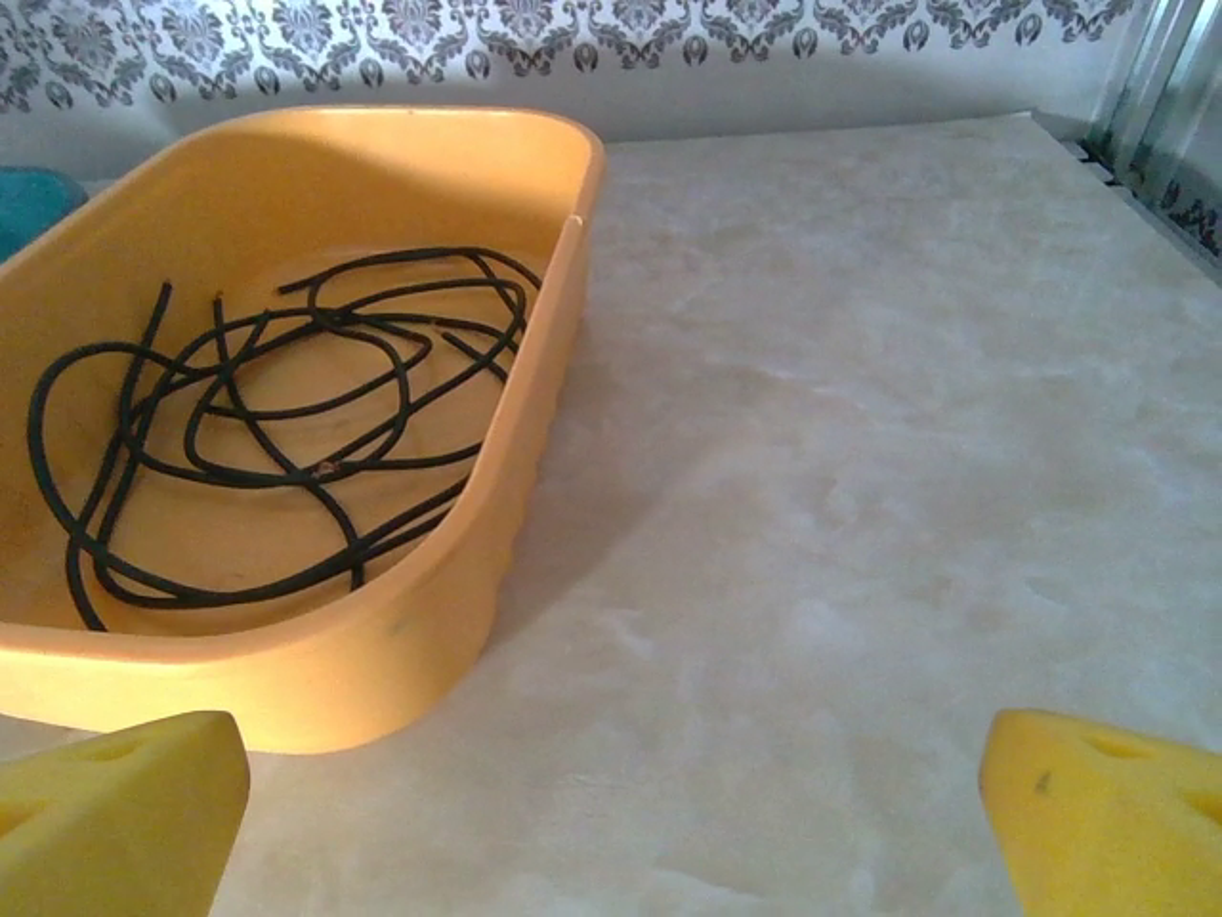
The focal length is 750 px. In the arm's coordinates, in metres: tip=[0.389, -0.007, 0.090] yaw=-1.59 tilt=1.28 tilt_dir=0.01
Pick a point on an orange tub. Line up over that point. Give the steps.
Orange tub: pixel (451, 610)
Spot straight below the gripper: below the image
Error right in the image ~ -0.038 m
Error up in the image ~ 0.052 m
Image right, in the arm's axes = (cos(yaw), sin(yaw)) = (cos(-1.59), sin(-1.59)) = (-0.019, -1.000)
Image up, in the arm's axes = (-sin(yaw), cos(yaw)) = (1.000, -0.019)
Move = error right * image right + error up * image up = -0.038 * (-0.019, -1.000) + 0.052 * (1.000, -0.019) = (0.053, 0.037) m
Goal = tip + move = (0.389, -0.007) + (0.053, 0.037) = (0.442, 0.030) m
Length of the move = sqrt(0.053**2 + 0.037**2) = 0.065 m
Already lined up (within 0.02 m)? 0.065 >= 0.02, so no
